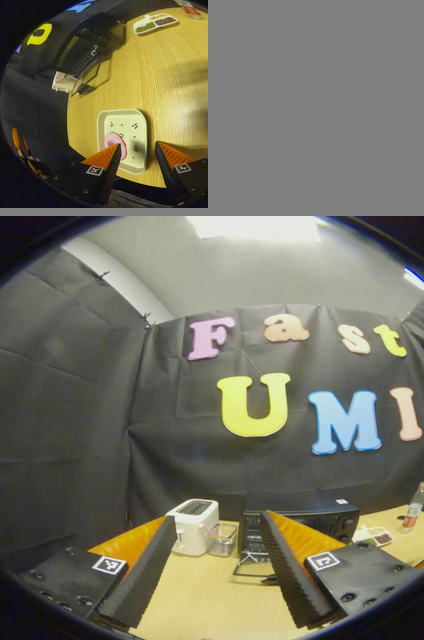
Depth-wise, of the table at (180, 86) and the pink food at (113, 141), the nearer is the table.
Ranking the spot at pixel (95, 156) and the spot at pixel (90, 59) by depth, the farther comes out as the spot at pixel (90, 59).
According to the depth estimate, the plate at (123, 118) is 0.188m from the camera.
